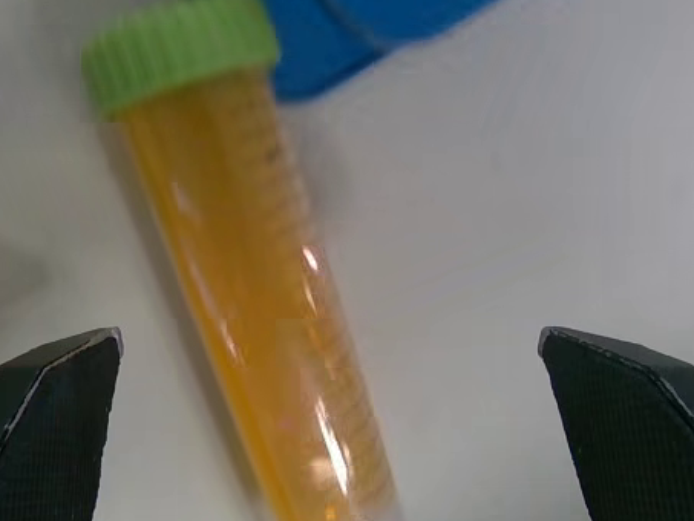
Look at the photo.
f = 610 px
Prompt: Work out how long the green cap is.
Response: I make the green cap about 1.3 inches.

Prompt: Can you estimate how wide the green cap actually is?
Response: Roughly 0.5 inches.

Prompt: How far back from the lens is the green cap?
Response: Depth: 3.7 inches.

